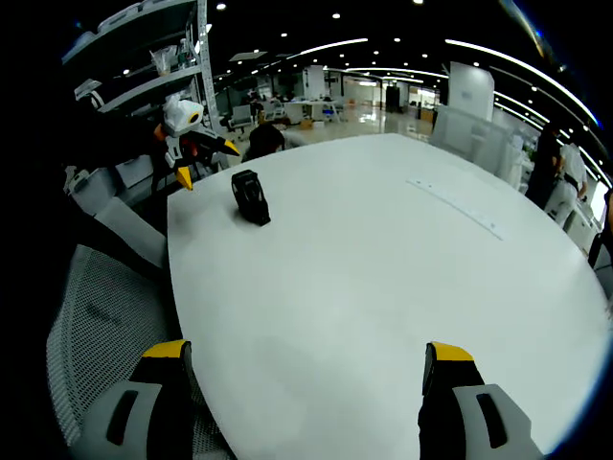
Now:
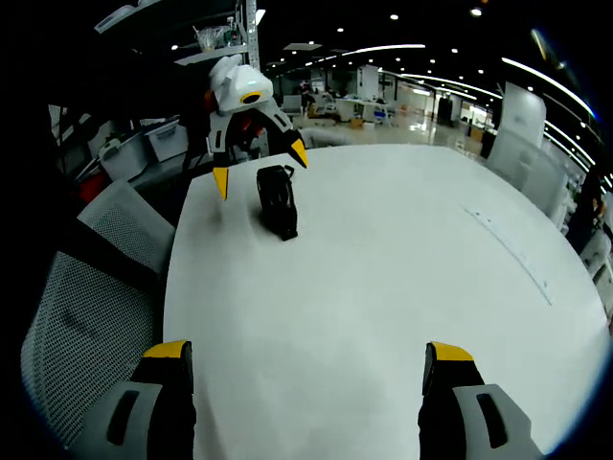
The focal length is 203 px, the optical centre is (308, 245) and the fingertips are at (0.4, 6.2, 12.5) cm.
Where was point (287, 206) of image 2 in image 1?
[259, 200]
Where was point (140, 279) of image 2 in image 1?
[151, 272]
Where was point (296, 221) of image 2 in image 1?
[267, 210]
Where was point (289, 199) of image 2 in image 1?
[260, 194]
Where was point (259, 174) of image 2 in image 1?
[233, 179]
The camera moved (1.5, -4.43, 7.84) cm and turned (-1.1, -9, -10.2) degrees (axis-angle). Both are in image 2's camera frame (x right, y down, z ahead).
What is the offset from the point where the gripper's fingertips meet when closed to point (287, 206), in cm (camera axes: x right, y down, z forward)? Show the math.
In image 1: (259, 200)
Lens distortion: too large to triangulate
Depth: about 28.0 cm
Right of the camera = (x - centre x) * depth / focal length = (287 - 308) * 28.0 / 203 = -2.9 cm
Down from the camera = (y - centre y) * depth / focal length = (206 - 245) * 28.0 / 203 = -5.4 cm
Offset = (right, down, depth) - fingertips = (-2.9, -5.4, 28.0) - (0.4, 6.2, 12.5) = (-3.3, -11.6, 15.5) cm
If I closed now, would that point be between the fingertips? no
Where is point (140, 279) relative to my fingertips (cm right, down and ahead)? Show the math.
In image 1: (151, 272)
Lens distortion: too large to triangulate
Depth: about 20.5 cm
Right of the camera: about -22.9 cm
Down from the camera: about 4.7 cm
Offset = (right, down, depth) - fingertips = (-22.9, 4.7, 20.5) - (0.4, 6.2, 12.5) = (-23.3, -1.5, 8.0) cm
If I closed now, would that point be between the fingertips? no
